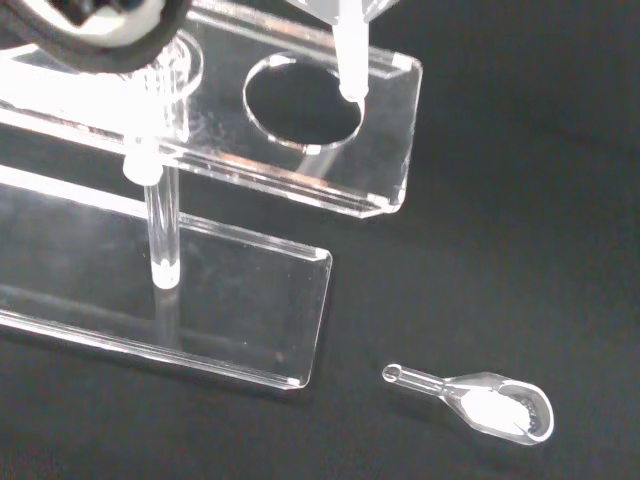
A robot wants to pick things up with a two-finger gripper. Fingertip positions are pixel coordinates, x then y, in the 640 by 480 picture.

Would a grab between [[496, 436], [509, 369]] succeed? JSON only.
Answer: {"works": true}

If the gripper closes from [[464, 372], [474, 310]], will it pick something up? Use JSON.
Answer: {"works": false, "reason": "finger_hits_object"}

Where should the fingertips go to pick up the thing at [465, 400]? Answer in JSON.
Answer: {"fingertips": [[495, 450], [504, 356]]}

